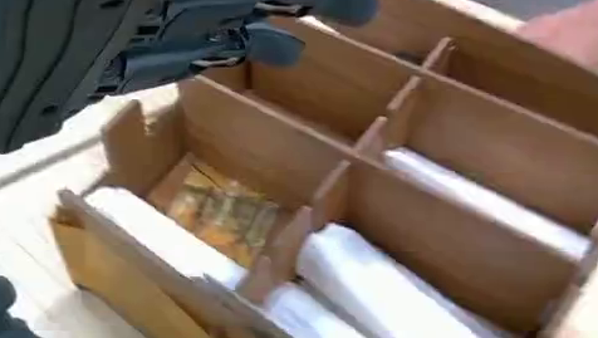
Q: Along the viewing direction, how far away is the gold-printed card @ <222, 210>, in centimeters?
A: around 26 cm
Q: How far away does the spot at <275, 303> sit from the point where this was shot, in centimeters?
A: around 21 cm
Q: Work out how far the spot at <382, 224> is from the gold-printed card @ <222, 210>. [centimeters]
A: around 8 cm
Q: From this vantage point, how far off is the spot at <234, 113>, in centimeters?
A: around 25 cm
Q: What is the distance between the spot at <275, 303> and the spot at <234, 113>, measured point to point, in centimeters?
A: around 9 cm
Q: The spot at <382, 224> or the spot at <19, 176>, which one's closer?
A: the spot at <382, 224>
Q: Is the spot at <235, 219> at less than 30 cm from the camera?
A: yes
